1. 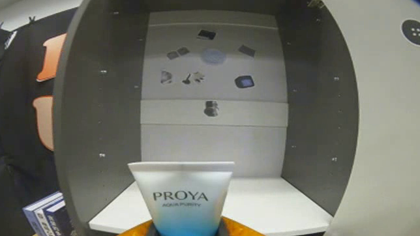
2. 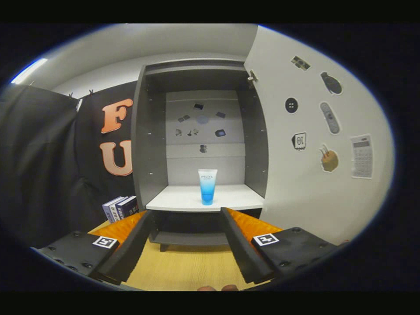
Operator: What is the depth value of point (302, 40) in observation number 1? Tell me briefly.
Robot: Looks like 40.1 centimetres.
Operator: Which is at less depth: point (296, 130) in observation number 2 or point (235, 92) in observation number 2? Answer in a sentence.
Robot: Point (296, 130) in observation number 2 is the nearer one.
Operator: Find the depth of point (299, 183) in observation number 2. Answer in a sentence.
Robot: The camera is 24.8 centimetres from point (299, 183) in observation number 2.
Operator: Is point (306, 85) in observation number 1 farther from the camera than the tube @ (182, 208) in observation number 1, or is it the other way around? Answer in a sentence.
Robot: I'd go with point (306, 85) in observation number 1.
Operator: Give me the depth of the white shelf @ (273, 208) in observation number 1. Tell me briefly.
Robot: Approximately 31.0 centimetres.
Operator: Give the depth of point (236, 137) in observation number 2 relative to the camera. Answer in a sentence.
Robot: The camera is 69.8 centimetres from point (236, 137) in observation number 2.
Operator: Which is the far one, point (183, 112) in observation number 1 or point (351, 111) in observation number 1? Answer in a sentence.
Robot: I'd go with point (183, 112) in observation number 1.
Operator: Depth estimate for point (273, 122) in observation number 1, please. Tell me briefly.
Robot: About 52.7 centimetres from the camera.
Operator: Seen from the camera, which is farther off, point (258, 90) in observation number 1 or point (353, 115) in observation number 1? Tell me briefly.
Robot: Point (258, 90) in observation number 1.
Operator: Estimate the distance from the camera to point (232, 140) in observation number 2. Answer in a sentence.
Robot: It's roughly 69.9 centimetres from the lens.
